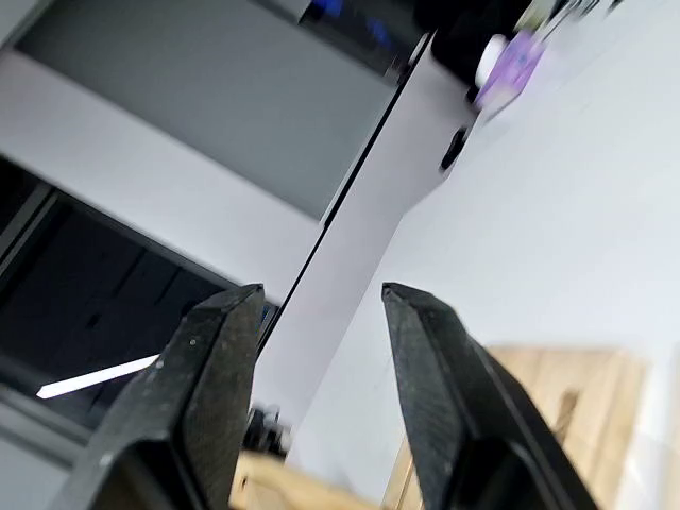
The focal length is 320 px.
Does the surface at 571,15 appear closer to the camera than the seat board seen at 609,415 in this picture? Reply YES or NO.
NO

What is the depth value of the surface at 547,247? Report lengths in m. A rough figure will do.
The depth of the surface at 547,247 is 0.35 m.

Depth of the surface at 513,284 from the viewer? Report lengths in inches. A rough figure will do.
The depth of the surface at 513,284 is 15 in.

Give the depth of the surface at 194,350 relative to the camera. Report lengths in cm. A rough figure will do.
From where the picture was taken, the surface at 194,350 is about 6 cm away.

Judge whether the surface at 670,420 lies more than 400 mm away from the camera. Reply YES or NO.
NO

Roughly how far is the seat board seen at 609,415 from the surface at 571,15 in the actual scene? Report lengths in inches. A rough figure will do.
Straight-line distance, the seat board seen at 609,415 to the surface at 571,15: 30 in.

